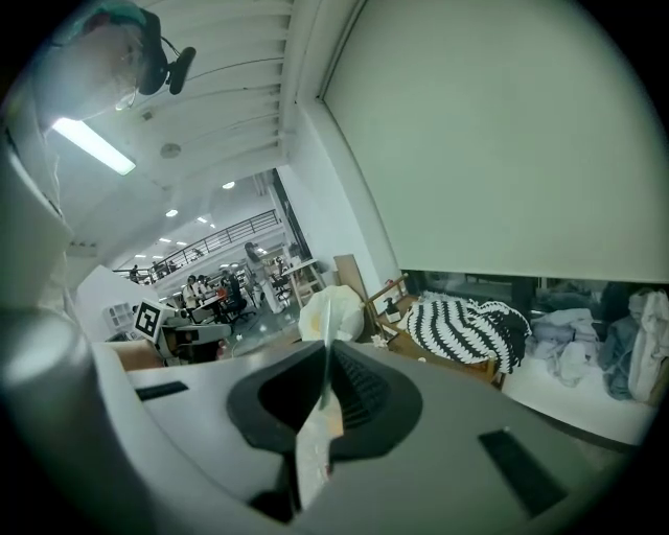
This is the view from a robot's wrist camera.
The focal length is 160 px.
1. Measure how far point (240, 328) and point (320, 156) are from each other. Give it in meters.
About 3.39m.
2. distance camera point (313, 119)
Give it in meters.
About 1.14m.
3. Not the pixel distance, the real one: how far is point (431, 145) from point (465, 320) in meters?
About 0.86m.
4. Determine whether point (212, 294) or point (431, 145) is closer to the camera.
Point (431, 145).
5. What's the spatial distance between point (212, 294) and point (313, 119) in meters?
About 4.13m.
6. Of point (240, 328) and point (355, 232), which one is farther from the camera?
Point (240, 328).
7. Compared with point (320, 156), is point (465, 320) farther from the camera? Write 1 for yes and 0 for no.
0
